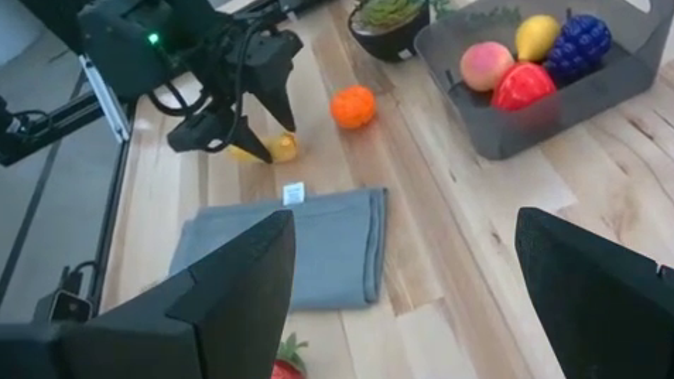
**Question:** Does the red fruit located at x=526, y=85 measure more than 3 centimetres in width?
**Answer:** yes

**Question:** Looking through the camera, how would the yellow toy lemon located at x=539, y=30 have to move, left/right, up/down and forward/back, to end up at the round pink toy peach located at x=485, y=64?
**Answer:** left 5.4 centimetres, down 3.4 centimetres and back 0.2 centimetres

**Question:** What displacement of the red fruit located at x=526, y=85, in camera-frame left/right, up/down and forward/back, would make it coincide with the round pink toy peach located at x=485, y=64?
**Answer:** left 2.3 centimetres, up 2.8 centimetres and forward 5.1 centimetres

